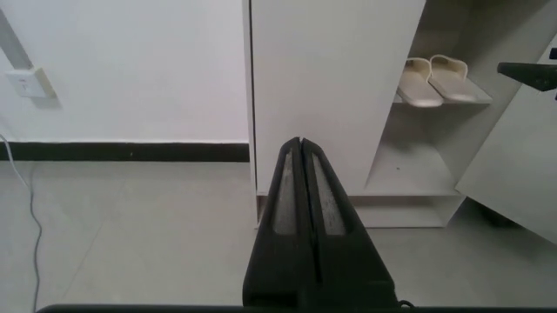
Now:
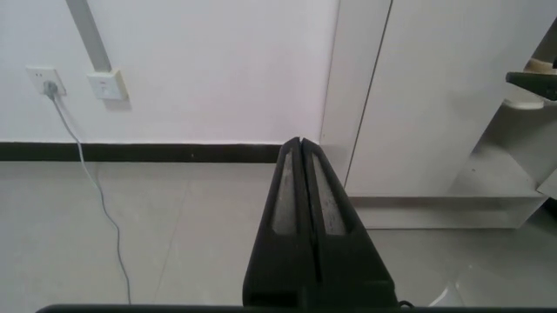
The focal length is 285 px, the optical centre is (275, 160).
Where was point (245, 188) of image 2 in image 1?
[177, 186]
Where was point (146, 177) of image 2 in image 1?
[80, 175]
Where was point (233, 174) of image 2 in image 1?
[168, 172]
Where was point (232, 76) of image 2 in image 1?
[155, 75]
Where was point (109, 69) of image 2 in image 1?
[29, 67]
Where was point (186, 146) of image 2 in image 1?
[120, 144]
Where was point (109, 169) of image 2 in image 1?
[44, 168]
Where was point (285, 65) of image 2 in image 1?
[205, 63]
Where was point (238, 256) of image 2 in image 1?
[155, 254]
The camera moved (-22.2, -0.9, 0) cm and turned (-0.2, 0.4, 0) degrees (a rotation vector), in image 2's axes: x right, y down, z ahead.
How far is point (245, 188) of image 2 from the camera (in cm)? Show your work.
In image 1: (177, 186)
Lens distortion: small
Without the rotation = (177, 186) rotated by (0.2, -0.4, 0) degrees = (175, 185)
Disparity in x = 175 - 245 = -70 px
Pixels from centre = 175 - 275 = -100 px
Depth = (focal length * move right - pixels from centre * move ahead) / disparity = (285 * (-22.2) - (-100) * 0) / (-70) = (-6327 - 0) / (-70) = -6327 / (-70) = 90.4 cm
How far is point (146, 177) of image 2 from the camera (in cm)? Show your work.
In image 1: (80, 175)
Lens distortion: small
Without the rotation = (80, 175) rotated by (0.2, -0.4, 0) degrees = (77, 174)
Disparity in x = 77 - 146 = -69 px
Pixels from centre = 77 - 275 = -198 px
Depth = (focal length * move right - pixels from centre * move ahead) / disparity = (285 * (-22.2) - (-198) * 0) / (-69) = (-6327 - 0) / (-69) = -6327 / (-69) = 91.7 cm
